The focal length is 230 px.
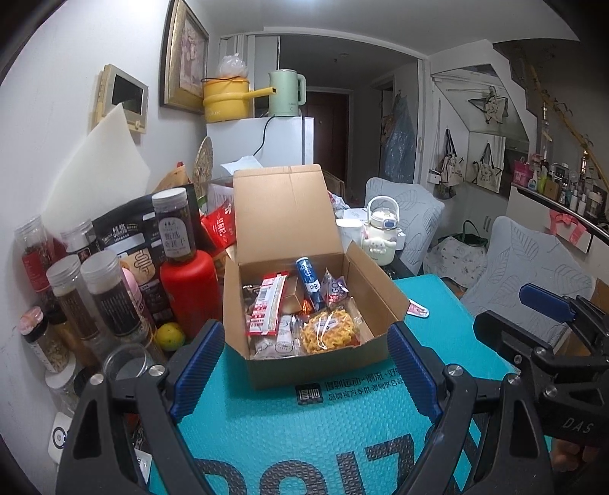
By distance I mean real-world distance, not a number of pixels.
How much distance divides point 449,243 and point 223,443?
185.8cm

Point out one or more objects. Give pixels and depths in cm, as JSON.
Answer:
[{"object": "yellow crisp bag", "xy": [329, 335], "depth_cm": 34.6}, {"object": "small orange", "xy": [169, 335], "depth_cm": 35.0}, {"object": "white kettle", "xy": [383, 232], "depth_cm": 59.6}, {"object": "open cardboard box", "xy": [365, 282], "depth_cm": 42.9}, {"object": "teal bubble mat", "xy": [343, 430], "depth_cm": 25.3}, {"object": "red bottle", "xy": [188, 289], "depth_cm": 33.9}]

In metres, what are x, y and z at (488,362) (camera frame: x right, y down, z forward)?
(0.356, 0.200, 0.309)

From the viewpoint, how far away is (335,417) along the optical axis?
27.3 cm

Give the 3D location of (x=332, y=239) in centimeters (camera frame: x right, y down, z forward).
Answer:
(6.5, -4.1, 51.3)

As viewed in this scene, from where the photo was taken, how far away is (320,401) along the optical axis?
0.297 m

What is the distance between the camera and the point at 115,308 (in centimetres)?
21.8

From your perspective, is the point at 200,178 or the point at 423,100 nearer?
the point at 200,178

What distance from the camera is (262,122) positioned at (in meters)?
0.916

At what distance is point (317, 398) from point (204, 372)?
0.897 ft

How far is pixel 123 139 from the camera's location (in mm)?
377

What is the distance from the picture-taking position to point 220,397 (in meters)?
0.295

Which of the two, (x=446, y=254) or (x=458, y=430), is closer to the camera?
(x=458, y=430)

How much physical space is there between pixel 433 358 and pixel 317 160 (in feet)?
13.053

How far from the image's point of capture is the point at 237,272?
1.400ft

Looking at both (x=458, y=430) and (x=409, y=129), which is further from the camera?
(x=409, y=129)

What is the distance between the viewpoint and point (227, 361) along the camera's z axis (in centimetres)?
35.9

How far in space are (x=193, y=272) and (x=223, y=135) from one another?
0.838 metres
